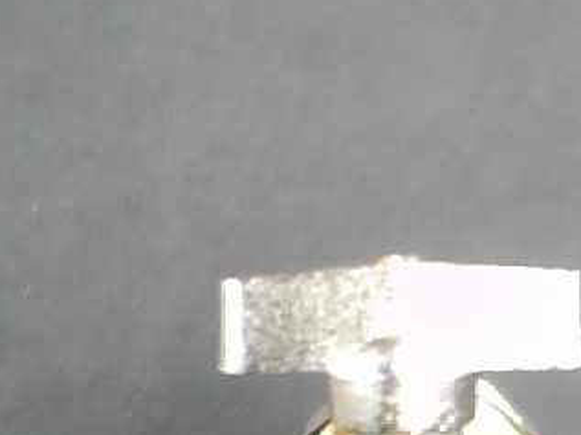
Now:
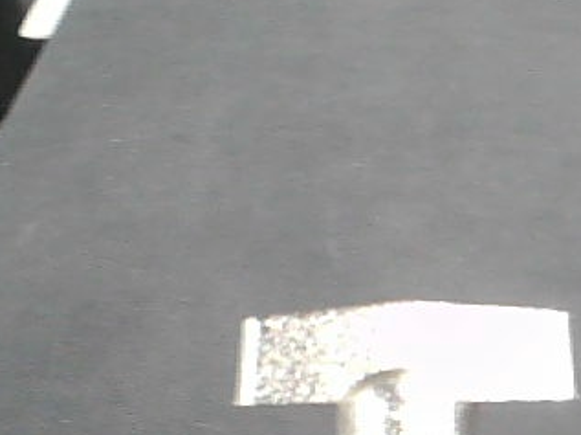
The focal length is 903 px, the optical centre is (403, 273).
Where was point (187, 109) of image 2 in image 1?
[142, 62]
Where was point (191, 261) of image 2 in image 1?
[155, 337]
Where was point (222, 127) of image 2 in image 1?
[190, 96]
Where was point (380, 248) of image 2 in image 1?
hidden
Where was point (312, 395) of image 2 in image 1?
moved
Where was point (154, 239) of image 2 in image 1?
[105, 299]
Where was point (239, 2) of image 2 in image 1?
out of view
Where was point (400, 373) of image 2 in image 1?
moved
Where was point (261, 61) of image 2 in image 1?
out of view
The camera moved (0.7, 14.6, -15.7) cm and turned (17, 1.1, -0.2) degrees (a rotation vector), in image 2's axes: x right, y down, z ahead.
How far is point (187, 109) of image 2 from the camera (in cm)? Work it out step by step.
In image 1: (142, 62)
Lens distortion: small
Without the rotation = (142, 62) rotated by (-17, -1.1, 0.2) degrees = (130, 332)
Shift in y = 332 - 109 = 223 px
Pixels from centre = 332 - 273 = 59 px
Depth = (focal length * move down - pixels from centre * move ahead) / shift = (903 * 14.6 - 59 * (-15.7)) / 223 = (13183.8 - (-926.3)) / 223 = 14110.1 / 223 = 63.3 cm
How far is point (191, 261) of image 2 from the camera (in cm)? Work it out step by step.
In image 1: (155, 337)
Lens distortion: small
Without the rotation = (155, 337) rotated by (-17, -1.1, 0.2) degrees = (118, 621)
Shift in y = 621 - 261 = 360 px
Pixels from centre = 621 - 273 = 348 px
Depth = (focal length * move down - pixels from centre * move ahead) / shift = (903 * 14.6 - 348 * (-15.7)) / 360 = (13183.8 - (-5463.6)) / 360 = 18647.4 / 360 = 51.8 cm
